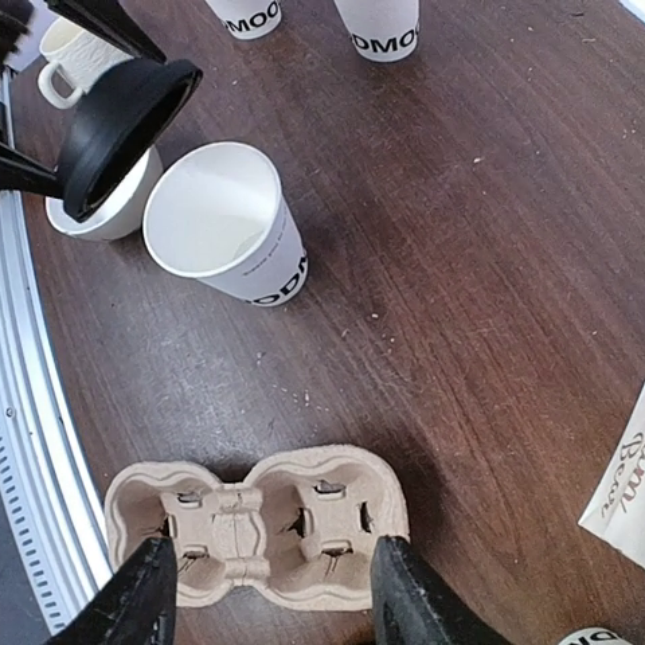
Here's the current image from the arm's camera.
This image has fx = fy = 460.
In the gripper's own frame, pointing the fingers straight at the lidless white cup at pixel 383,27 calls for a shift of 9.7 cm to the right and 18.4 cm up.
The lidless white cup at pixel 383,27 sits 39.3 cm from the gripper's fingertips.
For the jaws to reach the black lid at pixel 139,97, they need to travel 5.0 cm to the left, 10.2 cm up and 11.3 cm forward.
